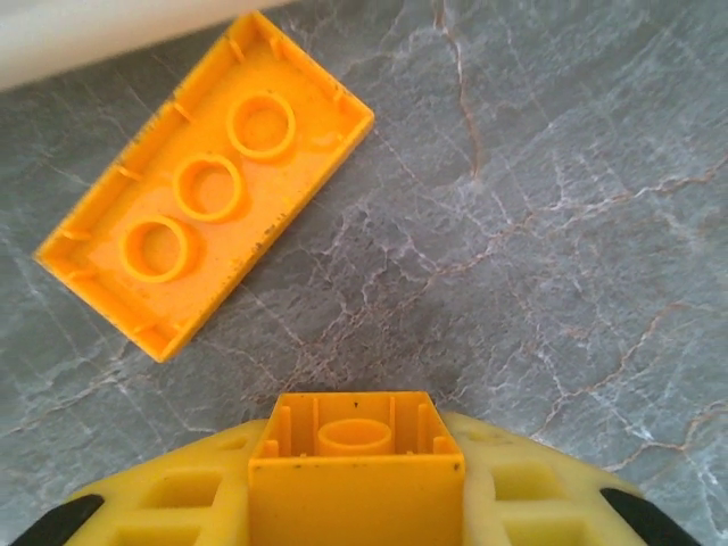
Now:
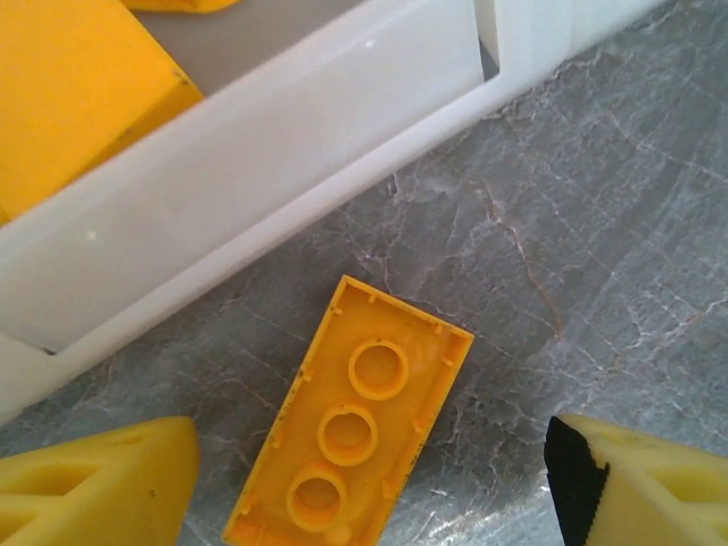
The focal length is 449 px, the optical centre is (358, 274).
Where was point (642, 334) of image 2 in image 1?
[562, 199]
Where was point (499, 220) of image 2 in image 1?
[446, 30]
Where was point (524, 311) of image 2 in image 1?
[445, 136]
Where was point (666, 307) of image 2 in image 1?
[595, 178]
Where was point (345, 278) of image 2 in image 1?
[252, 10]
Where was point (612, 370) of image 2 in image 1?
[520, 227]
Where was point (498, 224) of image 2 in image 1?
[443, 35]
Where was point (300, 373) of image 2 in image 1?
[172, 98]
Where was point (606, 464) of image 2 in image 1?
on the gripper
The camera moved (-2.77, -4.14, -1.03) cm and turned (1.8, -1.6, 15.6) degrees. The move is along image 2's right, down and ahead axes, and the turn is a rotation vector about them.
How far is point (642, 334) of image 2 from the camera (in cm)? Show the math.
Same point in image 1: (562, 199)
Lens distortion: small
Without the rotation = (562, 199) rotated by (-1.8, 1.6, -15.6) degrees = (550, 158)
Parallax in y = 158 - 334 = -176 px
Pixels from centre = 158 - 274 = -116 px
Depth = (focal length * move down - pixels from centre * move ahead) / parallax = (449 * (-4.14) - (-116) * (-1.03)) / (-176) = (-1858.86 - 119.48) / (-176) = -1978.34 / (-176) = 11.2 cm
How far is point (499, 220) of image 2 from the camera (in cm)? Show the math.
Same point in image 1: (446, 30)
Lens distortion: small
Without the rotation = (446, 30) rotated by (-1.8, 1.6, -15.6) degrees = (391, 31)
Parallax in y = 31 - 220 = -189 px
Pixels from centre = 31 - 274 = -243 px
Depth = (focal length * move down - pixels from centre * move ahead) / parallax = (449 * (-4.14) - (-243) * (-1.03)) / (-189) = (-1858.86 - 250.29) / (-189) = -2109.15 / (-189) = 11.2 cm
